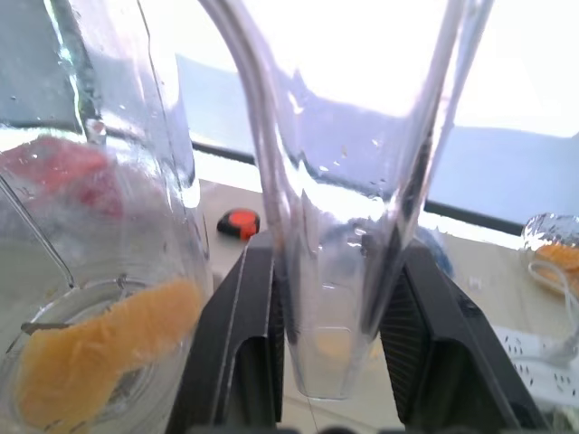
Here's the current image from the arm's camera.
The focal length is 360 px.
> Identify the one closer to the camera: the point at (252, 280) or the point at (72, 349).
The point at (252, 280)
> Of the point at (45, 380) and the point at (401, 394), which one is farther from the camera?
The point at (45, 380)
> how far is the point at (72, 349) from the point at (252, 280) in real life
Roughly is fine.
61 millimetres
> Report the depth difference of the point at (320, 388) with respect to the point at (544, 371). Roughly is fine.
-284 millimetres
